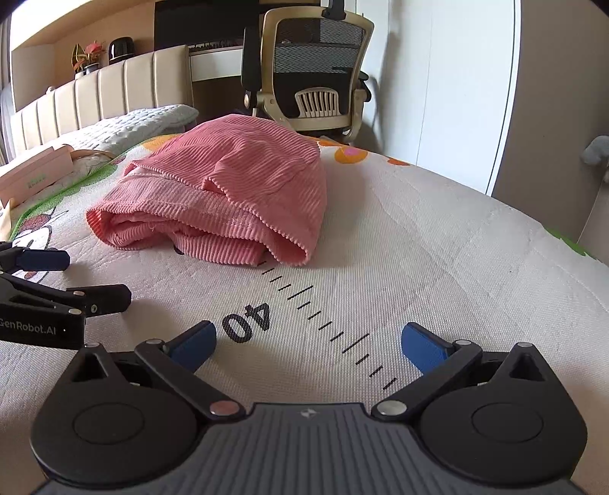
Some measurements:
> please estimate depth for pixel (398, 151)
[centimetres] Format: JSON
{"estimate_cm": 103.0}
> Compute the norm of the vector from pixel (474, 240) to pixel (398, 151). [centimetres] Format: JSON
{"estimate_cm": 91.6}
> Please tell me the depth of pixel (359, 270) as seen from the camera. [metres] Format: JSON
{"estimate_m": 0.212}
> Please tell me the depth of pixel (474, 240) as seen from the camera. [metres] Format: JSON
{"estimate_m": 0.236}
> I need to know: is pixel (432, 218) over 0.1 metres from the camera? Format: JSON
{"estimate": true}
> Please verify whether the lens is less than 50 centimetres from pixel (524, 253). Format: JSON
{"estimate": true}
